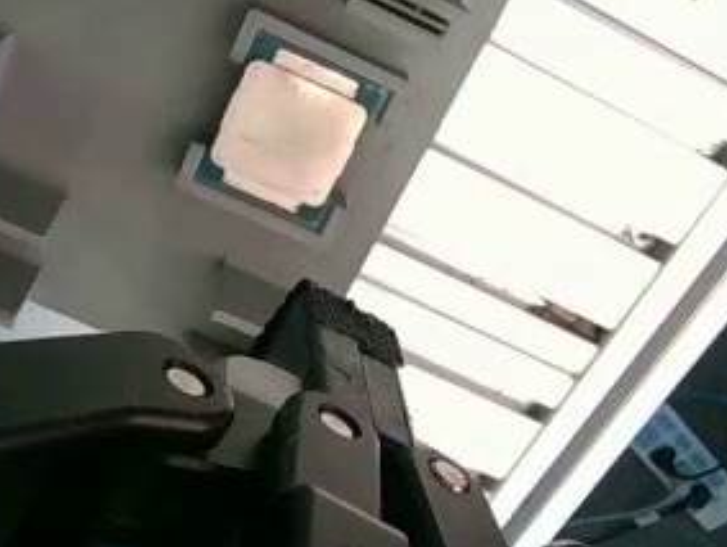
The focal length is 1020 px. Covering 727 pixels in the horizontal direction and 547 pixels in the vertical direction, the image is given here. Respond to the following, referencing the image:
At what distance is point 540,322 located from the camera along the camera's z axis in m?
0.40

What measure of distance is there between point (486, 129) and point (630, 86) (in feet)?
0.16

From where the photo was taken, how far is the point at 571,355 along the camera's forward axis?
40.8cm

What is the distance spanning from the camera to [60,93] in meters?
0.35

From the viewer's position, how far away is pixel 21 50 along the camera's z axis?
0.34 meters

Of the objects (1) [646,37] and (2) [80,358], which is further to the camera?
(1) [646,37]

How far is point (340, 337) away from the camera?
0.535 feet

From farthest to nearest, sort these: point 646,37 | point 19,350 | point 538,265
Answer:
point 538,265 → point 646,37 → point 19,350

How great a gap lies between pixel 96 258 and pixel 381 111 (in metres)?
0.12

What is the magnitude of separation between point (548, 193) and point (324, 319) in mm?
226

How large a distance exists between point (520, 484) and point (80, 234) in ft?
0.68

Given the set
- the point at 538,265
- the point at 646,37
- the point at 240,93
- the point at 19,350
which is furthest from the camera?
the point at 538,265

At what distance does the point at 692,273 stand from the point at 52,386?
331mm

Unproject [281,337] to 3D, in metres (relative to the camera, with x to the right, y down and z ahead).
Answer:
(-0.014, 0.011, 0.172)

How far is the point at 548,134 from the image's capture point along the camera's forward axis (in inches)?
14.55

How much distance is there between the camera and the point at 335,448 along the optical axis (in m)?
0.12

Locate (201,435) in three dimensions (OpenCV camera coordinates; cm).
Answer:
(-1.8, 1.8, 11.0)

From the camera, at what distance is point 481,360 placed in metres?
0.41

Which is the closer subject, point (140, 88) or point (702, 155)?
point (140, 88)

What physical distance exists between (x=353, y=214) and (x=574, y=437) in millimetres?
138

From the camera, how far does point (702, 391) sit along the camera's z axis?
135.7 cm

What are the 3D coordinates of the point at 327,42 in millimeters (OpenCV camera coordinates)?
(-12, -73, 336)

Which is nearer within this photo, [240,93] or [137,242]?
[240,93]
